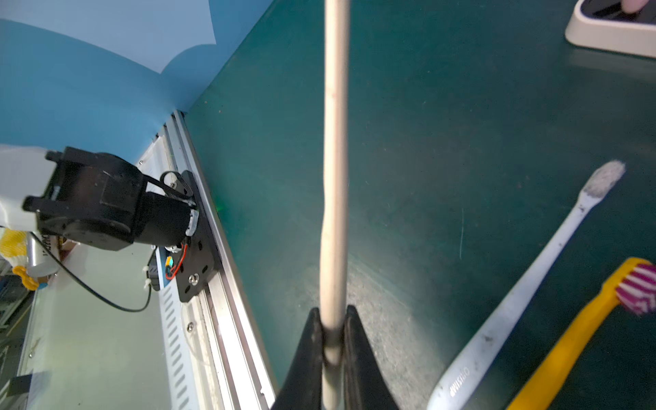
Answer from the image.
the yellow brush at 568,341 camera range	12.9 centimetres
the white brush at 525,285 observed depth	14.5 centimetres
distance between the yellow brush at 568,341 and the white brush at 525,285	3.0 centimetres
larger camera distance pixel 537,369 or the counter at 461,124	The counter at 461,124
more distant: pixel 588,186 or pixel 103,204	Pixel 103,204
camera range to pixel 88,194	22.1 centimetres
